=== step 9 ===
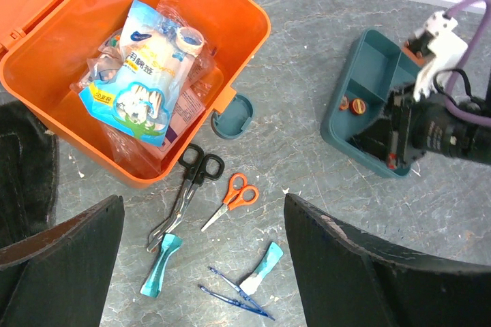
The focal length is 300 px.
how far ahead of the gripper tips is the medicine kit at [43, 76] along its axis 6.7 inches
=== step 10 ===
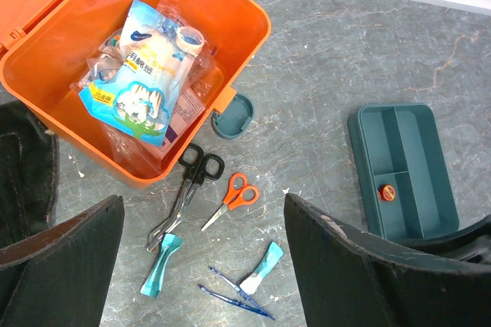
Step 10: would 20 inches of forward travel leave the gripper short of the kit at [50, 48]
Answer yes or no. No
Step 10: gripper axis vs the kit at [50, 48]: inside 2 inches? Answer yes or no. No
